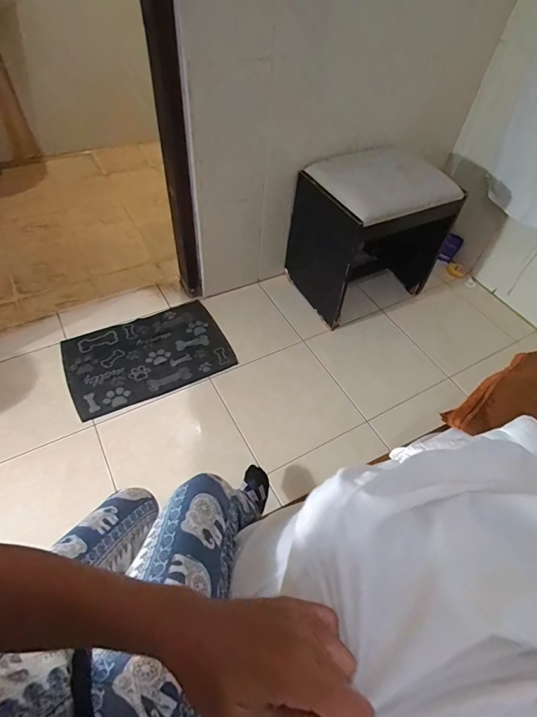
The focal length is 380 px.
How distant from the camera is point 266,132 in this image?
132.8 centimetres

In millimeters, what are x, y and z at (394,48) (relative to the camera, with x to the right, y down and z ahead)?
(468, -1151, 1406)

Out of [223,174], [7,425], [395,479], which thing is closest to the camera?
[395,479]

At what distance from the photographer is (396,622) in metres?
0.236

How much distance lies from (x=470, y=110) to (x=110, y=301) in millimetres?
1712

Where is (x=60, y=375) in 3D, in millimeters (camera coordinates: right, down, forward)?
(-752, 60, 1367)

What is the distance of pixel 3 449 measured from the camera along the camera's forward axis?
3.850ft

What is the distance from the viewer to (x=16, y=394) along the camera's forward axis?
4.421ft

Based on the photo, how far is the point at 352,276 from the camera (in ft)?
5.167

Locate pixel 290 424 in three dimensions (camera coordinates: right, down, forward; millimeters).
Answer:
(78, 230, 1318)

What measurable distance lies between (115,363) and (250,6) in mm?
1173

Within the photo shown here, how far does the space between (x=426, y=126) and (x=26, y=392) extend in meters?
1.934

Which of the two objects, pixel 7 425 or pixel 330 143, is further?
pixel 330 143

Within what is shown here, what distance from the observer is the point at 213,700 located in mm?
205

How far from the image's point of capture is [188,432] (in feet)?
4.217

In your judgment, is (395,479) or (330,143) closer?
(395,479)

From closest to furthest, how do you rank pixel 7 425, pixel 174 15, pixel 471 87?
pixel 174 15
pixel 7 425
pixel 471 87

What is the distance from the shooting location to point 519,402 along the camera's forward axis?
69.9 centimetres

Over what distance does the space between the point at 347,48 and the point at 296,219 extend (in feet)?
1.919

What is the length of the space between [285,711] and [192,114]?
4.349 feet

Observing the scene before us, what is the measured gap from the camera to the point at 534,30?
4.507 feet

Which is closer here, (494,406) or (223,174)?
(494,406)

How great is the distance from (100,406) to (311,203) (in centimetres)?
105.6
